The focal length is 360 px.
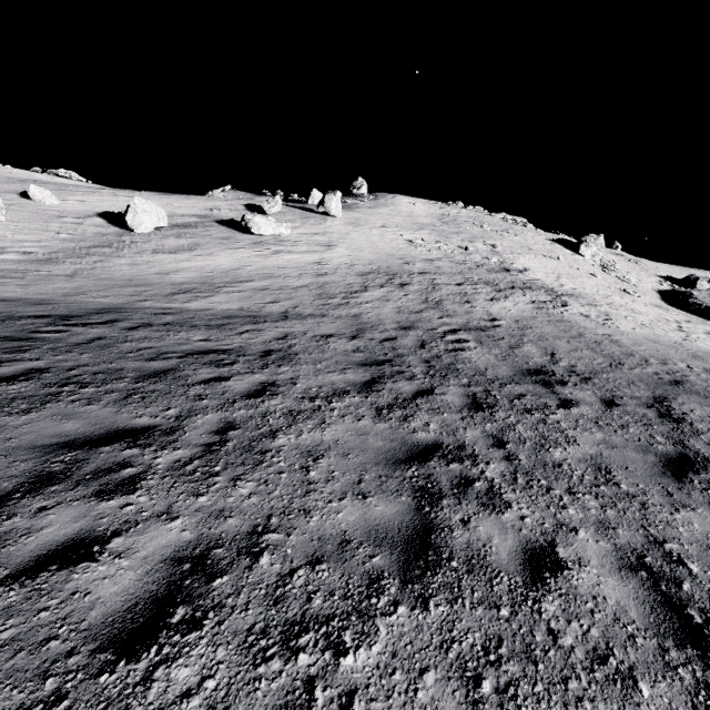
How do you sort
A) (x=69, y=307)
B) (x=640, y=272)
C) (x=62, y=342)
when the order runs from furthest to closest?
1. (x=640, y=272)
2. (x=69, y=307)
3. (x=62, y=342)

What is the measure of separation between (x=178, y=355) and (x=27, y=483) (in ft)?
15.1

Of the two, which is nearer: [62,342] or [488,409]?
[488,409]

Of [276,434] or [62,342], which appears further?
[62,342]

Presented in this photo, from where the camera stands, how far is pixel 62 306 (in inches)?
456

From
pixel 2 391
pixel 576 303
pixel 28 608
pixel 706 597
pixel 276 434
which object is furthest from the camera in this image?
pixel 576 303

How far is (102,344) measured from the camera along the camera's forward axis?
8273 millimetres

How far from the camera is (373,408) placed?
20.6ft

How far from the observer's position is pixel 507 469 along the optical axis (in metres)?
4.82

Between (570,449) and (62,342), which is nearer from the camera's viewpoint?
(570,449)

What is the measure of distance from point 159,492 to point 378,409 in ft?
11.7

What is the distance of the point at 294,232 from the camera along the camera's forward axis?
1152 inches

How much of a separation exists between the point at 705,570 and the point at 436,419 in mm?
3452

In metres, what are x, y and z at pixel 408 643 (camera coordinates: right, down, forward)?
(0.38, 2.03, 2.50)

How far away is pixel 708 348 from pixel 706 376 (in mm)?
6561

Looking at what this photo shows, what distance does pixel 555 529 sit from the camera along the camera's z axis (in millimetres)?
3791

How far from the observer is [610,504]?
4332 millimetres

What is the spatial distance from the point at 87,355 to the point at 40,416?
117 inches

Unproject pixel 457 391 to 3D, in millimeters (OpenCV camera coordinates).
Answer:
(2172, 763, 7516)

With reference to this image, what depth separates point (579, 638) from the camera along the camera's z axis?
2668 mm

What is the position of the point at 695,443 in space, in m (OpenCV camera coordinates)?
(5.97, 1.55, 6.23)

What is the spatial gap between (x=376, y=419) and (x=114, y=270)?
56.4 ft

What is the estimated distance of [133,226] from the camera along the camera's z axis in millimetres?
23016
